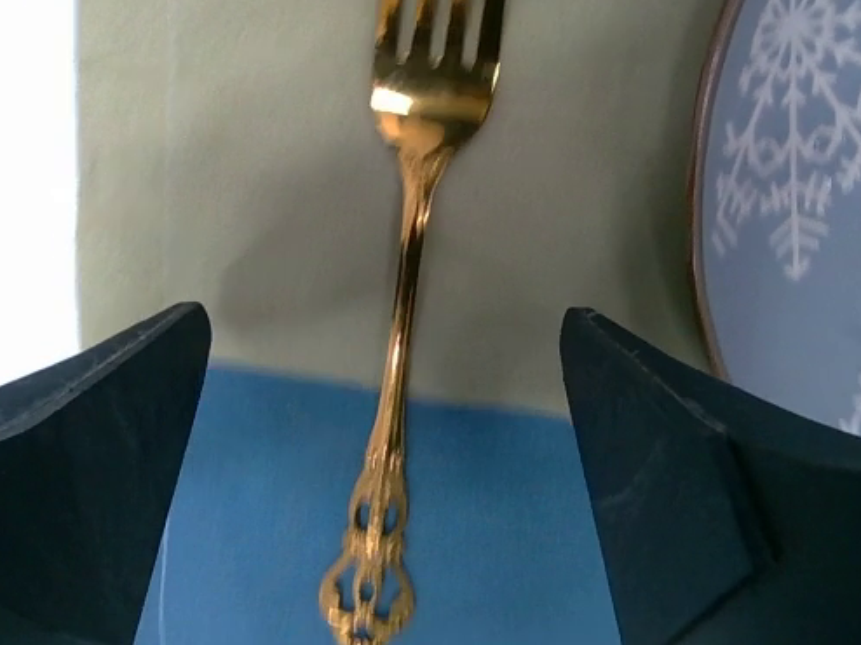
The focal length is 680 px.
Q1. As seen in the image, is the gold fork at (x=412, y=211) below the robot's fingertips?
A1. no

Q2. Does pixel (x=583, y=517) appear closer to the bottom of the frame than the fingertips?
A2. yes

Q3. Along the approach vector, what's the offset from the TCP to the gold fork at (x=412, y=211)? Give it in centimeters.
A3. 1.9 centimeters

